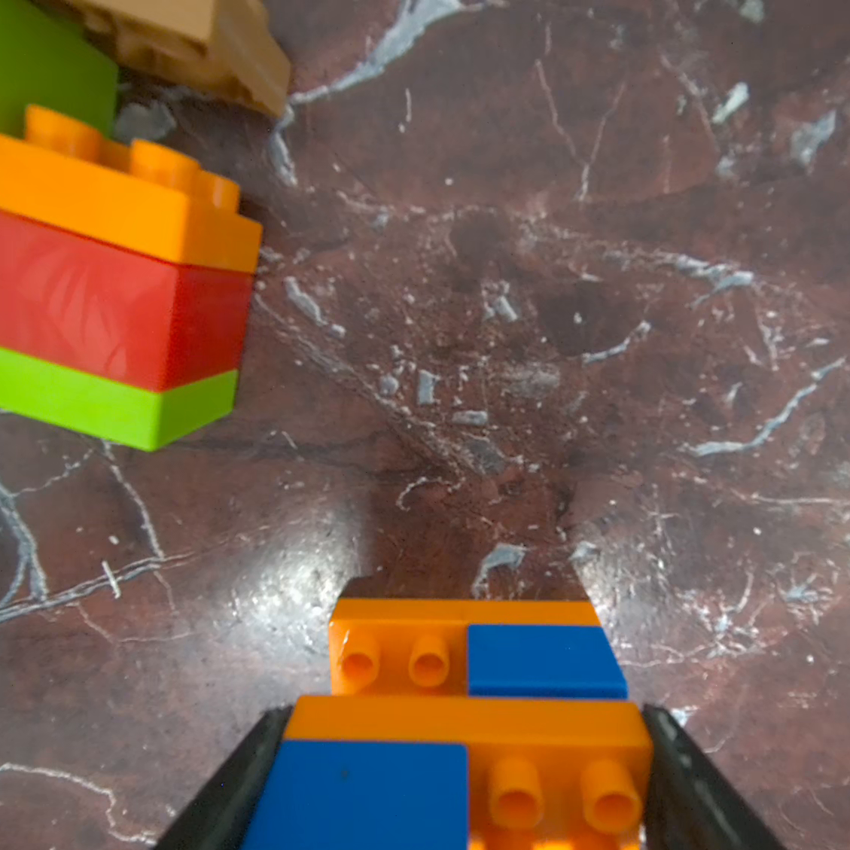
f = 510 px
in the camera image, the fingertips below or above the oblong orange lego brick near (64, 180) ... below
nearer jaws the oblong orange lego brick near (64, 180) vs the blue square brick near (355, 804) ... the blue square brick
